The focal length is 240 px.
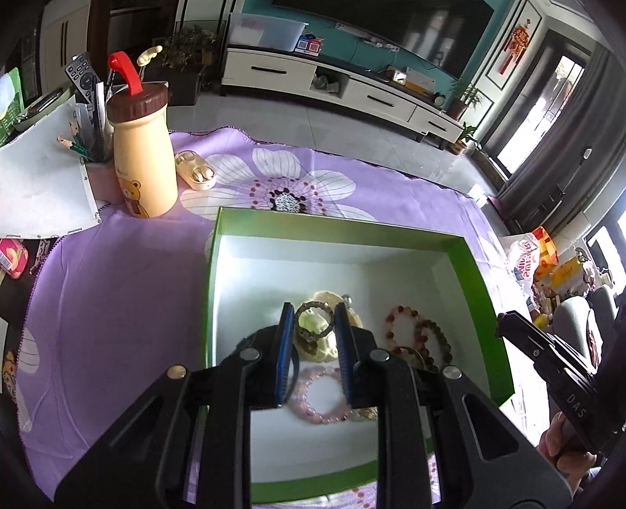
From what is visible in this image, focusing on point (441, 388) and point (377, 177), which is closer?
point (441, 388)

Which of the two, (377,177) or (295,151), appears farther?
(377,177)

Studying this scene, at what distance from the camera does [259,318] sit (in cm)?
20.6

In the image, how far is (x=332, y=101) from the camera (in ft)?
4.885

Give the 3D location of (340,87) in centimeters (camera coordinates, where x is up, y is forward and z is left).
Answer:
(116.1, 145.4, -19.7)

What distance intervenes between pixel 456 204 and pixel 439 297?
28.5 cm

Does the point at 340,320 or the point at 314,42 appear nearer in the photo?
the point at 340,320

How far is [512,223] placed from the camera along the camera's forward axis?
1584 mm

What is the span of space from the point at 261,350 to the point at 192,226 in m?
0.200

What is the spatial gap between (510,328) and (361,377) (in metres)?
0.137

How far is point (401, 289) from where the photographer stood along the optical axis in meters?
0.272

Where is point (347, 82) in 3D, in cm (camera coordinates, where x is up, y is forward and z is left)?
(113.8, 136.2, -23.9)

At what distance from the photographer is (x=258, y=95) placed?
4.660ft

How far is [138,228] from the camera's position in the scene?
8.41 inches

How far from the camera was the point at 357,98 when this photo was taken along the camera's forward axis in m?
1.467

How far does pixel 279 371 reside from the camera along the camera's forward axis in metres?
0.074

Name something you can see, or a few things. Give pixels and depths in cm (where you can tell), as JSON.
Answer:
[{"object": "small case", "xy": [196, 170], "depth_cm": 26.3}, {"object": "open box", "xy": [333, 229], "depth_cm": 21.3}, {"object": "bead bracelets", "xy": [419, 337]}, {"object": "bottle", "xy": [143, 157], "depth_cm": 17.1}]

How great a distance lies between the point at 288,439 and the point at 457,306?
0.790 ft
